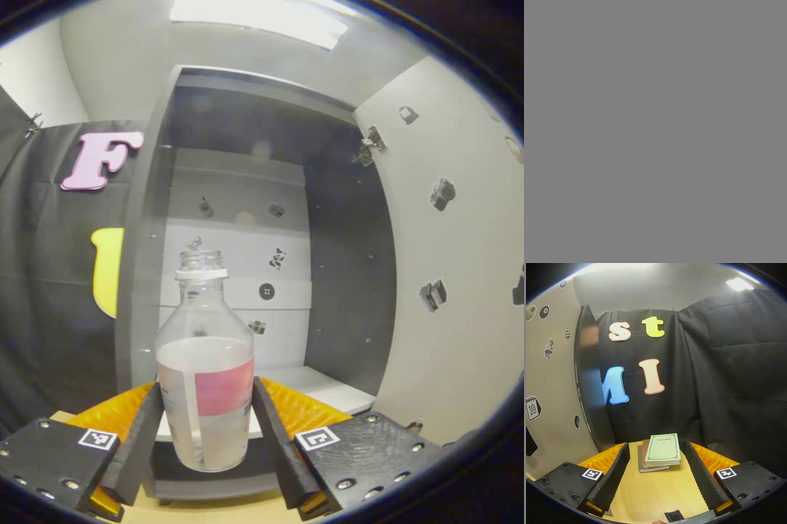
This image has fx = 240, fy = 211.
Between the bottle @ 203,377 and the cabinet @ 348,291, the more distant from the lens is the cabinet.
In the depth comparison of the spot at 241,278 and the spot at 191,99, the closer one is the spot at 191,99.
By my estimate, the spot at 128,342 is 169 millimetres from the camera.
Of the spot at 362,211 and the spot at 48,165, the one farther from the camera is the spot at 48,165.
In camera coordinates, the spot at 74,421 has a depth of 56 millimetres.
The segment joining the cabinet @ 348,291 and the bottle @ 203,377 has a length of 417 millimetres.
Measured point to point, the spot at 362,211 and the spot at 191,99 are 414 millimetres apart.
By my estimate, the spot at 103,211 is 626 millimetres from the camera.
